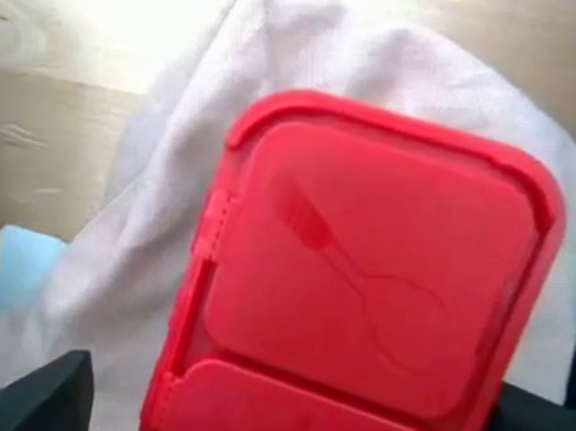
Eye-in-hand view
Operator: With depth held fixed, what translation aligns the gripper with the beige cloth at pixel (175, 180), in metres? Answer in JSON. Positive means right and up.
Robot: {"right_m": -0.020, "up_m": 0.029}
Operator: How far left or right of the fingertips is the red lidded tin at pixel (350, 322), in metres? Answer in JSON. Count right as positive.
Robot: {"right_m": 0.010}
Operator: How far must the end effector move forward until its tips are level with the beige cloth at pixel (175, 180), in metres? Answer in JSON.
Robot: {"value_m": 0.057}
Operator: wrist camera: gripper needs up or down to point at the red lidded tin at pixel (350, 322)? Answer in JSON.
Robot: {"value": "up"}
